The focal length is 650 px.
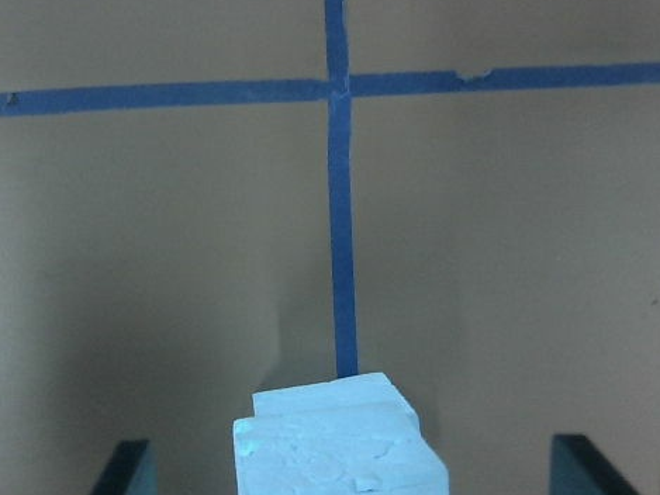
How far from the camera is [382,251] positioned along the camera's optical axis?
298mm

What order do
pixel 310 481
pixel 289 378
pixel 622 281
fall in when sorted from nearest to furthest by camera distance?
pixel 310 481, pixel 289 378, pixel 622 281

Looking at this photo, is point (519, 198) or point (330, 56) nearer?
point (330, 56)

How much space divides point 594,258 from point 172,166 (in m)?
0.200

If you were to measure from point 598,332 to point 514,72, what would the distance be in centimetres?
13.0

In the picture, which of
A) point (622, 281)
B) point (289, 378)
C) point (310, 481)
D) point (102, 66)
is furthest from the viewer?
point (622, 281)

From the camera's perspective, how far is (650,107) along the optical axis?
1.017ft

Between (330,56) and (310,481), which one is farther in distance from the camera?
(330,56)

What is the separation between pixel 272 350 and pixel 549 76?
0.177 m

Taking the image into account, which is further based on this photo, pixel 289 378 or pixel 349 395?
pixel 289 378

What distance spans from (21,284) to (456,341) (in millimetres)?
196

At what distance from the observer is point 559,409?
323 mm

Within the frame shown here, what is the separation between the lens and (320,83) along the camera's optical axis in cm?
28.4

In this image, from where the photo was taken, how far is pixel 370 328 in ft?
0.991

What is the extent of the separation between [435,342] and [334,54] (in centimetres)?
13.9

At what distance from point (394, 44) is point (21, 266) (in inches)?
7.42

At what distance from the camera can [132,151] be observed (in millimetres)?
275

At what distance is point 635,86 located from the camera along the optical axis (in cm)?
30.7

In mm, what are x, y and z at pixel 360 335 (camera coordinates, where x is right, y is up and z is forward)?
(14, -40, 302)

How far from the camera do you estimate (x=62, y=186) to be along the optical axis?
10.70 inches

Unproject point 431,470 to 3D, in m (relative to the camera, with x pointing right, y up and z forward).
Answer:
(0.029, -0.064, 0.192)

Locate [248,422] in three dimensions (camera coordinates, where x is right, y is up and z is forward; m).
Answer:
(-0.029, -0.062, 0.234)

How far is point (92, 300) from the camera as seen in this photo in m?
0.280
